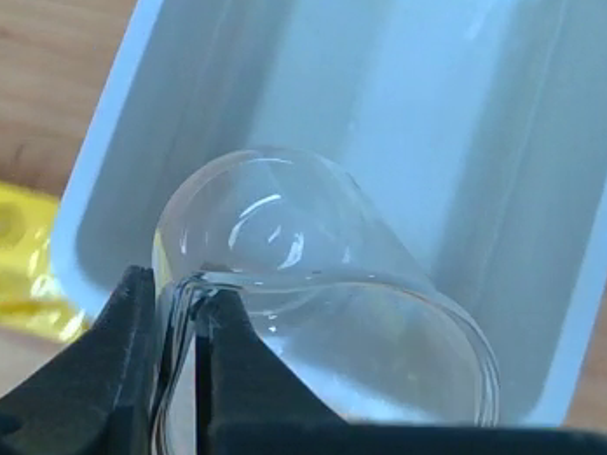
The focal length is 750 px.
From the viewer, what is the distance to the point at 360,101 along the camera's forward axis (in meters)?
0.455

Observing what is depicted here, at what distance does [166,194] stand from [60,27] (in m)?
0.145

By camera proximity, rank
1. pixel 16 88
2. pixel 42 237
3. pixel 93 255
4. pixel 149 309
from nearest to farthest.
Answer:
pixel 149 309, pixel 93 255, pixel 42 237, pixel 16 88

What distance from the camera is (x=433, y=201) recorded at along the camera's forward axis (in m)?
0.452

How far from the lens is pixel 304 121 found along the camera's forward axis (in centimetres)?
45.2

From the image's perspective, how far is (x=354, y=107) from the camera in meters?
0.455

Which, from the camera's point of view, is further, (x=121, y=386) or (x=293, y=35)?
(x=293, y=35)

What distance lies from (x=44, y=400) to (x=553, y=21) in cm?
41.0

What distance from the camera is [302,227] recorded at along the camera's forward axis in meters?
0.202

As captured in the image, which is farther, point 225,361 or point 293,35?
point 293,35

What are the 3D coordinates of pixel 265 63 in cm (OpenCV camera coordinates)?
(-2.3, -10.0, 45.2)

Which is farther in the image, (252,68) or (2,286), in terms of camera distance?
(252,68)

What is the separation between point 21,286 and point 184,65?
16.4 centimetres

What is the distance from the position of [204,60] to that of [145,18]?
0.100m

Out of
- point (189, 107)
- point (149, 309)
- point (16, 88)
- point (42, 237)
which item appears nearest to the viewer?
point (149, 309)

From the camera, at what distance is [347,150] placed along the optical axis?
17.80 inches

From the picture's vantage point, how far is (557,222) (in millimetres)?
345

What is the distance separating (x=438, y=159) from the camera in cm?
45.4

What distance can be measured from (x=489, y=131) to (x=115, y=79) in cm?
23.9

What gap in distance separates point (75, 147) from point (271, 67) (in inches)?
5.07

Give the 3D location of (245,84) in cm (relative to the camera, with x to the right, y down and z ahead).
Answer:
(-3.6, -8.6, 44.6)

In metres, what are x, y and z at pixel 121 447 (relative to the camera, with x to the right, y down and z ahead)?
(-0.016, 0.019, 0.066)

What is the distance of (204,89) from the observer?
0.418 metres
